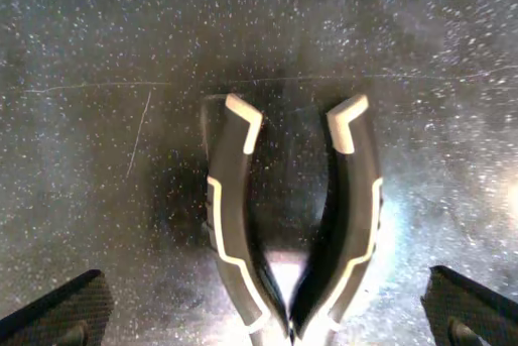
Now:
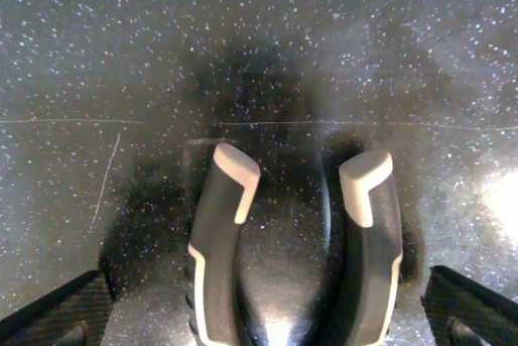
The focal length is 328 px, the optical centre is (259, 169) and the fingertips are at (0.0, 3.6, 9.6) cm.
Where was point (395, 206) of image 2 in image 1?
[372, 137]
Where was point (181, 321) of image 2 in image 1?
[203, 254]
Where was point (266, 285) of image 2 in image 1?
[272, 219]
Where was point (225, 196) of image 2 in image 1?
[235, 131]
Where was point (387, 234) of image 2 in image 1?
[367, 159]
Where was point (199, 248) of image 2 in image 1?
[215, 176]
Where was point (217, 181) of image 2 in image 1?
[228, 121]
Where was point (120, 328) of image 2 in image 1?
[152, 260]
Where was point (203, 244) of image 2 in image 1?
[219, 173]
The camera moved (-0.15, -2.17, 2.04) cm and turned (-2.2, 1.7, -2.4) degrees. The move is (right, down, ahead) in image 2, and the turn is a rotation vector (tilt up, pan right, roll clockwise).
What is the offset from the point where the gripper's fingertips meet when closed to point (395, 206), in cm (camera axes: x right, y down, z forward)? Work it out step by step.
Match in image 1: (372, 137)
Lens distortion: small
Without the rotation = (372, 137) rotated by (2.2, -1.7, 2.4) degrees = (363, 129)
Parallax in y = 129 - 206 = -77 px
Pixels from centre = 129 - 169 = -40 px
Depth = (focal length * move down - pixels from centre * move ahead) / parallax = (328 * (-2.17) - (-40) * 2.04) / (-77) = (-711.76 - (-81.6)) / (-77) = -630.16 / (-77) = 8.2 cm
Right of the camera = (x - centre x) * depth / focal length = (395 - 259) * 8.2 / 328 = 3.4 cm
Down from the camera = (y - centre y) * depth / focal length = (206 - 169) * 8.2 / 328 = 0.9 cm
From the fingertips = (right, down, depth) - fingertips = (3.4, 0.9, 8.2) - (0.0, 3.6, 9.6) = (3.4, -2.7, -1.4) cm
Would closing now pinch that exact spot? no
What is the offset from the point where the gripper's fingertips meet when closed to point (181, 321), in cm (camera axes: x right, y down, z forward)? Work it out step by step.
Match in image 1: (203, 254)
Lens distortion: small
Without the rotation = (203, 254) rotated by (2.2, -1.7, 2.4) degrees = (190, 239)
Parallax in y = 239 - 321 = -82 px
Pixels from centre = 239 - 169 = 70 px
Depth = (focal length * move down - pixels from centre * move ahead) / parallax = (328 * (-2.17) - 70 * 2.04) / (-82) = (-711.76 - 142.8) / (-82) = -854.56 / (-82) = 10.4 cm
Right of the camera = (x - centre x) * depth / focal length = (181 - 259) * 10.4 / 328 = -2.5 cm
Down from the camera = (y - centre y) * depth / focal length = (321 - 169) * 10.4 / 328 = 4.8 cm
From the fingertips = (right, down, depth) - fingertips = (-2.5, 4.8, 10.4) - (0.0, 3.6, 9.6) = (-2.5, 1.2, 0.8) cm
Would closing now pinch that exact spot? maybe
